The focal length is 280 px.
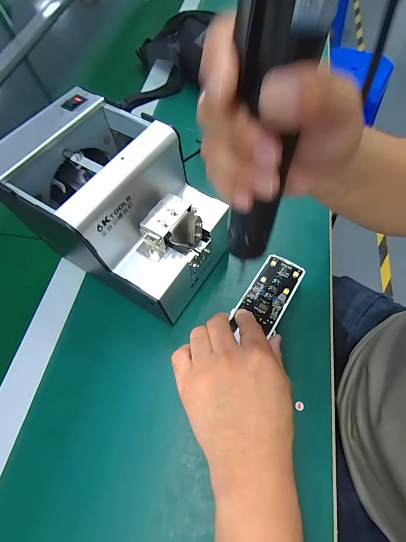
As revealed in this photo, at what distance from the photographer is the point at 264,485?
6.77 inches

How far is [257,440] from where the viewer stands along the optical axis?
7.14 inches

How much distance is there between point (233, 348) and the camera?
0.687 feet

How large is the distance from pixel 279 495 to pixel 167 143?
0.273 metres

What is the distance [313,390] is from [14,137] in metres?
0.355

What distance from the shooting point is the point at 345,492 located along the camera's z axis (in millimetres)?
350

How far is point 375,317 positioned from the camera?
47.0 centimetres

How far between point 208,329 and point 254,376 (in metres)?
0.062

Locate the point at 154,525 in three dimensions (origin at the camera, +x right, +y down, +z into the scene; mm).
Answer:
(-41, 216, 238)

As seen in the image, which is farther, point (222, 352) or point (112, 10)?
point (112, 10)

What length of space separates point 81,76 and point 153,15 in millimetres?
387

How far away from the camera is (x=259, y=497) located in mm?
169

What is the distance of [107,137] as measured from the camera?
0.955 feet

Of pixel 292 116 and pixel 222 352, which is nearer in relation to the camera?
pixel 292 116

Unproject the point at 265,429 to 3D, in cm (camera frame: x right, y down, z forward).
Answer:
(4.2, 10.6, 18.1)

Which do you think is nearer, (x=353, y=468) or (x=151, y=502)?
(x=151, y=502)

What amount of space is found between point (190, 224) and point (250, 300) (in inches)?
3.96

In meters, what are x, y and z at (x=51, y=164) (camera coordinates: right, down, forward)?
(-0.135, -0.095, 0.259)

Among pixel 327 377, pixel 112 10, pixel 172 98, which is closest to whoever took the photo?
pixel 327 377

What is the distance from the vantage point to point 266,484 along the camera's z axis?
0.566 feet

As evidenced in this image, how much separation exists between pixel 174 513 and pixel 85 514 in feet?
0.267

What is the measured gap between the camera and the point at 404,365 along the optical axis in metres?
0.305

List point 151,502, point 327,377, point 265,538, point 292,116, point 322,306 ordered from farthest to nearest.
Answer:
point 322,306
point 327,377
point 151,502
point 265,538
point 292,116
